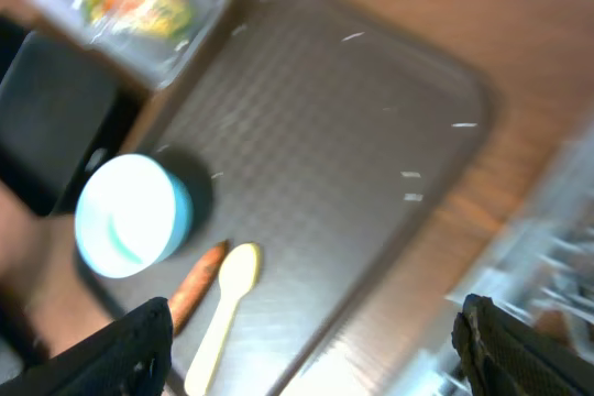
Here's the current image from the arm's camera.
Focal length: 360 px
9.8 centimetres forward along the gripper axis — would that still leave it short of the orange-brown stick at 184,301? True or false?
true
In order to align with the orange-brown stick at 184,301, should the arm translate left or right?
left
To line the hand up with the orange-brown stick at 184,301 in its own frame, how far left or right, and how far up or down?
12.3 centimetres to the left and 16.7 centimetres down
